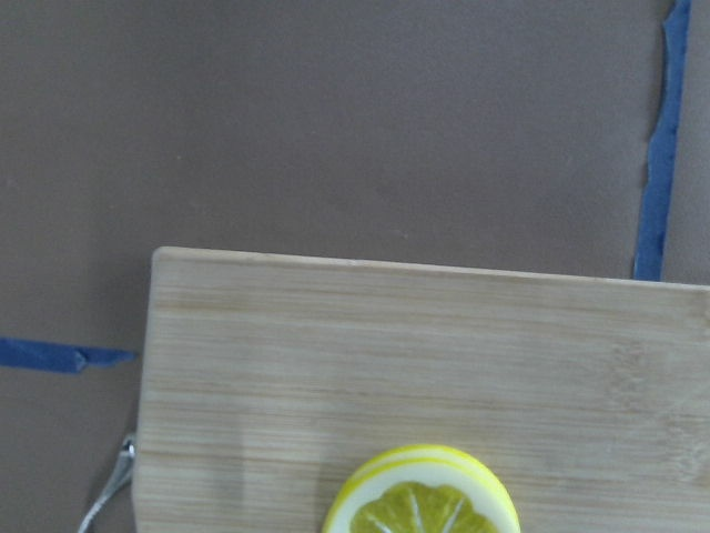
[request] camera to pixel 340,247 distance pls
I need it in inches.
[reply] 7.2 in
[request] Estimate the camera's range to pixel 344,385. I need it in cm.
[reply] 16.5 cm
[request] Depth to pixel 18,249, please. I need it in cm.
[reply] 18.2 cm
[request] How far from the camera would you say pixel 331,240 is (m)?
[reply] 0.183 m
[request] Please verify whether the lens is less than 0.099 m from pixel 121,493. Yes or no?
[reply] No
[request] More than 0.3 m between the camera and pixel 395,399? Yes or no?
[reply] No
